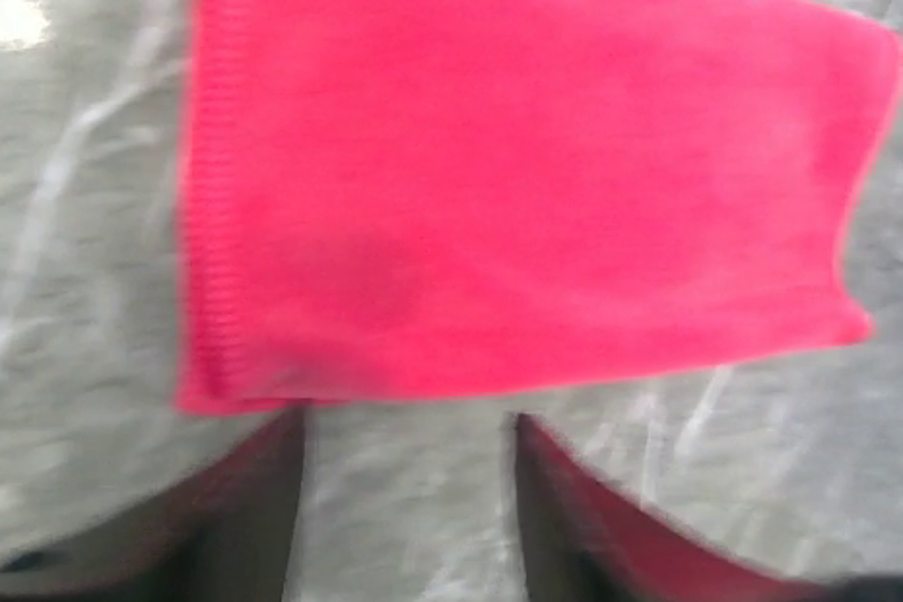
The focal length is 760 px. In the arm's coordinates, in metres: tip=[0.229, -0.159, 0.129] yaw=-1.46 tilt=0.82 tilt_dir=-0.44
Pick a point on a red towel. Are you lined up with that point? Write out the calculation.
Red towel: pixel (490, 164)
Going straight down, the gripper lands at: (261, 331)
Offset right in the image ≈ 0.082 m
Offset up in the image ≈ 0.052 m
Image right, in the arm's axes = (cos(yaw), sin(yaw)) = (cos(-1.46), sin(-1.46)) = (0.111, -0.994)
Image up, in the arm's axes = (-sin(yaw), cos(yaw)) = (0.994, 0.111)
Move = offset right × image right + offset up × image up = 0.082 × (0.111, -0.994) + 0.052 × (0.994, 0.111) = (0.061, -0.076) m
Target = tip + move = (0.229, -0.159) + (0.061, -0.076) = (0.290, -0.235) m
Length of the move = √(0.061² + (-0.076)²) = 0.097 m
Lined up (within 0.02 m)? 0.097 ≥ 0.02, so no
